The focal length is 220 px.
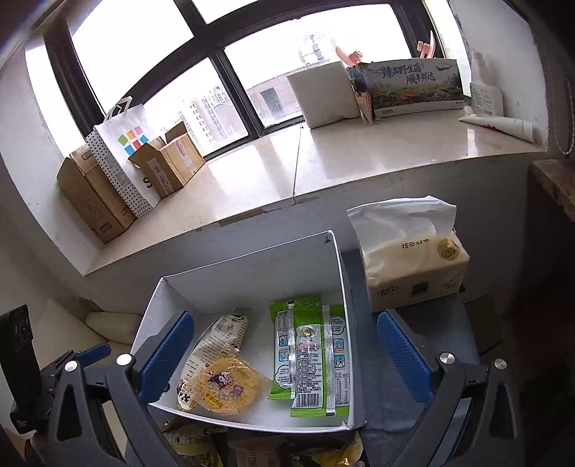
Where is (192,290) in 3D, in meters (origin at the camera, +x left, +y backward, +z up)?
(0.155, -0.348, -0.071)

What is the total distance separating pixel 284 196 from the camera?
338 millimetres

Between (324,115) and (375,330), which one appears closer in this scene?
(375,330)

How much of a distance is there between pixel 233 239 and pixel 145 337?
9.04 inches

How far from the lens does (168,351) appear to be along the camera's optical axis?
0.078 meters

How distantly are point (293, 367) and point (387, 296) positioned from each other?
0.145m

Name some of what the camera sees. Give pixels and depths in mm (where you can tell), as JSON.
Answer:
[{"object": "long white snack pack", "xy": [219, 334], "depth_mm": 297}, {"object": "printed carton", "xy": [413, 86], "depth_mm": 375}, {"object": "tissue pack", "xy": [413, 266], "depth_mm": 219}, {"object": "white box", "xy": [252, 266], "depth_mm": 295}, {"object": "round yellow snack", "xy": [228, 384], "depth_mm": 242}, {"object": "marble window sill", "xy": [323, 162]}]

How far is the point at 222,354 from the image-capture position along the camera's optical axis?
0.941 feet

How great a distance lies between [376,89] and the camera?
16.00 inches

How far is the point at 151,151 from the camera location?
1.912ft

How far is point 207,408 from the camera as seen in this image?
222 millimetres

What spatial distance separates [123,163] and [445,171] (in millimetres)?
879

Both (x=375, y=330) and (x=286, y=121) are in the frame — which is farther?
(x=286, y=121)

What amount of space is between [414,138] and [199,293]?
1.575 ft

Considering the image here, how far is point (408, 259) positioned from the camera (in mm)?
226

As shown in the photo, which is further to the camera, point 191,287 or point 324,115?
point 324,115

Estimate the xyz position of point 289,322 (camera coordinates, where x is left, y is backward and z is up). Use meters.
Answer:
(-0.008, -0.305, -0.105)

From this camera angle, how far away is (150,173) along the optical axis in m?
0.652
